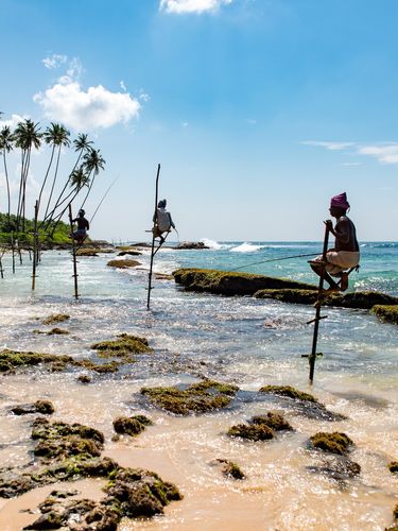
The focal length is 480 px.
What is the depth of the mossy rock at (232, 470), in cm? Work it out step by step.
Edge pixels: (215, 460), (245, 478)
Actual span ≈ 39.7 cm
Span in the image = √((245 - 215)² + (478 - 460)²) = 35 px
Depth = focal length × actual span / span in the image = 480 × 39.7 / 35 = 544.5 cm
